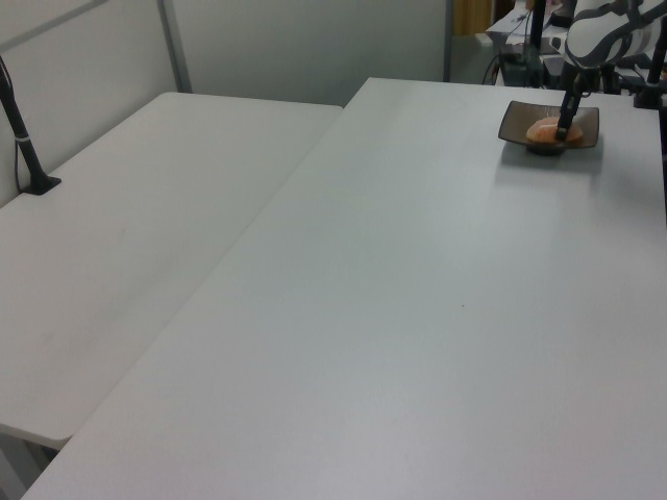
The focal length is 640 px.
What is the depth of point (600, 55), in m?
1.16
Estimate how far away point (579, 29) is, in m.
1.16
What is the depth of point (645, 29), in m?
1.17
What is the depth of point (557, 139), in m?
1.44
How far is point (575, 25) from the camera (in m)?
1.17
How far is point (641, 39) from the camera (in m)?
1.17
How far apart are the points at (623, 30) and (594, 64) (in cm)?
8.7
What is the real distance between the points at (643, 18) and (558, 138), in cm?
39.2
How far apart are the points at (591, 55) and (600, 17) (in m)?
0.07
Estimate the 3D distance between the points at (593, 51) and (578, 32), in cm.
4.5
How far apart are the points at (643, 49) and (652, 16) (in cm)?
15.6
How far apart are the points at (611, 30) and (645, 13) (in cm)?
6.8
